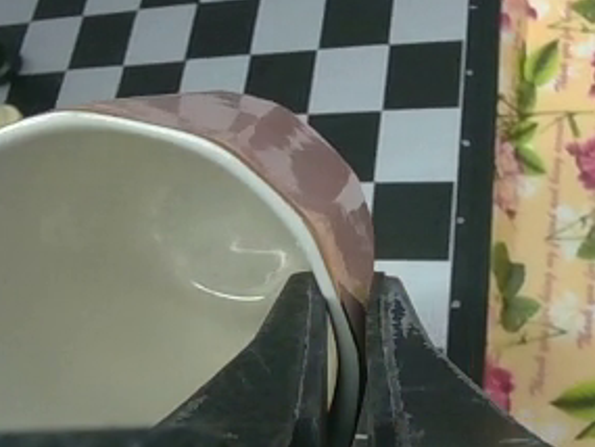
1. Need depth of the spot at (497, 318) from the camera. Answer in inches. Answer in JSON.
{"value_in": 13.0}
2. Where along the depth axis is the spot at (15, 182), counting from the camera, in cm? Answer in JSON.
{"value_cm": 14.3}
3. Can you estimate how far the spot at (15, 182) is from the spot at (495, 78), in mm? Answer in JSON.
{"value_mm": 256}
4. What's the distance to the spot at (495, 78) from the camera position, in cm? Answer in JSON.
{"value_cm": 35.4}
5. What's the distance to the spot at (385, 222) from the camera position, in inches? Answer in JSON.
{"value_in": 13.6}
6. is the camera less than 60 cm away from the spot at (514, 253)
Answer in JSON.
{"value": true}
